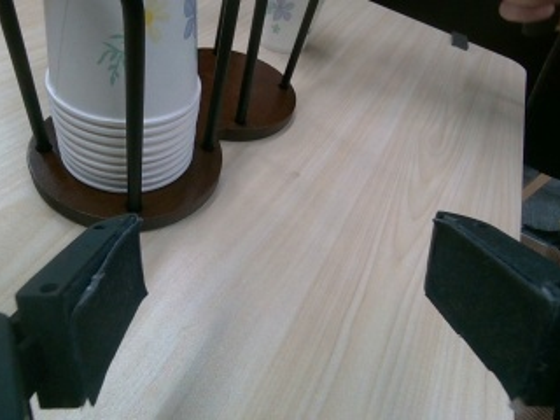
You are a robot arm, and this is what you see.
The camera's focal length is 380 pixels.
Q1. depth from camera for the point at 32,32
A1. 28.3 cm

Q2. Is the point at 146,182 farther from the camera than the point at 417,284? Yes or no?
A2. no

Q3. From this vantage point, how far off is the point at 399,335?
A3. 19.3 cm

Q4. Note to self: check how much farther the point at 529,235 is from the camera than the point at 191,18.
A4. 115.3 cm

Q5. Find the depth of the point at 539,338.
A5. 6.7 cm

